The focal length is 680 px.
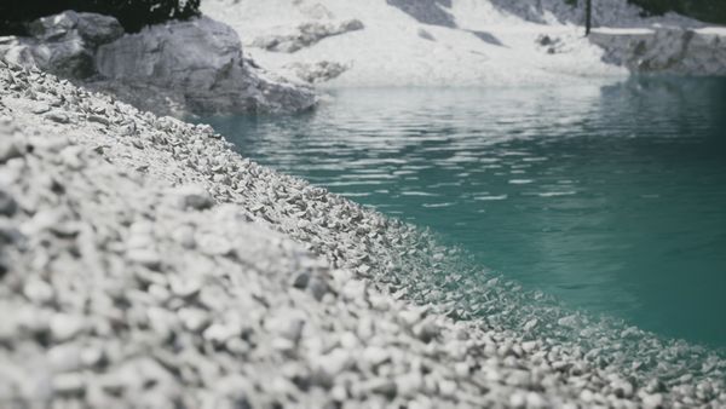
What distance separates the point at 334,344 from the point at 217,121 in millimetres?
27766

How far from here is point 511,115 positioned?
33.0 m

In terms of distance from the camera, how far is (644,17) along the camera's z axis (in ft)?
228

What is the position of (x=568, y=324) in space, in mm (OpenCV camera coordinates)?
(2714, 1593, 9031)

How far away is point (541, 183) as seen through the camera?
17.5 meters

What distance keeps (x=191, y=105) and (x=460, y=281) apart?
25941mm

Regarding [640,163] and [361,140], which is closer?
[640,163]

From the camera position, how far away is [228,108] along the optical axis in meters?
34.5

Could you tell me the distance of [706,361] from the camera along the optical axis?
8.05 meters

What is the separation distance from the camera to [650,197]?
52.0 feet

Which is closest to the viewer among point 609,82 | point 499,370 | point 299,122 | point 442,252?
point 499,370

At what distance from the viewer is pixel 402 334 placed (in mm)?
6246

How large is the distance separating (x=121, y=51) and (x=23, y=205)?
31661mm

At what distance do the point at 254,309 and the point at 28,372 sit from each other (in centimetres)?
197

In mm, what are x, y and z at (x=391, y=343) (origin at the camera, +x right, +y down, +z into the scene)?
(249, 1215, 5984)

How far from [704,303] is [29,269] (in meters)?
9.03

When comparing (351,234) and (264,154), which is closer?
(351,234)

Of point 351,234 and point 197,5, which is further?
point 197,5

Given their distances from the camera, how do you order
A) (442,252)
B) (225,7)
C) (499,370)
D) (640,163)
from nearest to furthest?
1. (499,370)
2. (442,252)
3. (640,163)
4. (225,7)

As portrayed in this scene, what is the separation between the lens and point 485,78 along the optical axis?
5191 centimetres

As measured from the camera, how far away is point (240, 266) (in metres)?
6.07

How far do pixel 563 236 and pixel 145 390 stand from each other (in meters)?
10.1

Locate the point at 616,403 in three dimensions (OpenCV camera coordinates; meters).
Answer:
(2.43, 1.91, 6.55)
